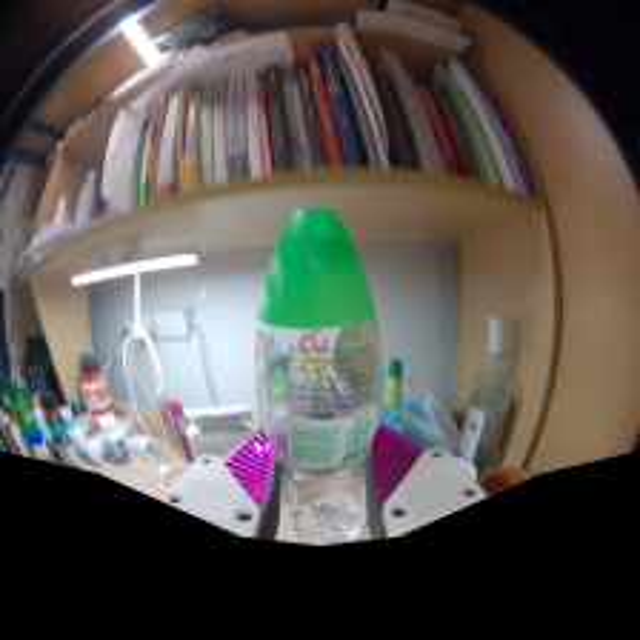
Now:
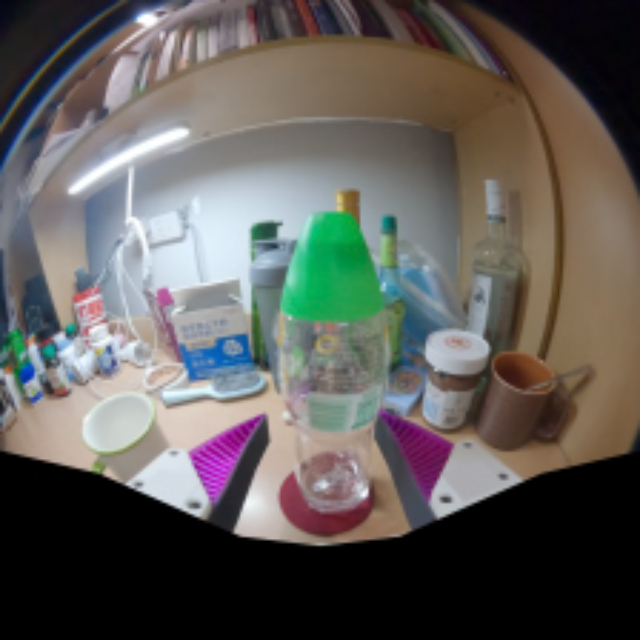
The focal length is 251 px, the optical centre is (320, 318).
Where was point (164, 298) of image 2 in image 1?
[176, 412]
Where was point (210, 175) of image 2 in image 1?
[216, 278]
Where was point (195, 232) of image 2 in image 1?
[201, 334]
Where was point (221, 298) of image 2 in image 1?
[234, 423]
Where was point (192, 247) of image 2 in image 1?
[199, 350]
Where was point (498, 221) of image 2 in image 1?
[497, 357]
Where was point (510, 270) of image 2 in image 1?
[503, 400]
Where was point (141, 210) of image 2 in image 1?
[146, 304]
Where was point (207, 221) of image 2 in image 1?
[213, 326]
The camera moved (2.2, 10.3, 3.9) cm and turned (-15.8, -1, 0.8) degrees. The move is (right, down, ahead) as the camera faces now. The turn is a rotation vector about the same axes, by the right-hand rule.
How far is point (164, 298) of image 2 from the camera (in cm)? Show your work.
In image 1: (176, 412)
Lens distortion: too large to triangulate
Depth by eye ≈ 39.4 cm
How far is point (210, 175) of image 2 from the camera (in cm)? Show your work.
In image 1: (216, 278)
Lens distortion: too large to triangulate
Depth by eye ≈ 50.7 cm
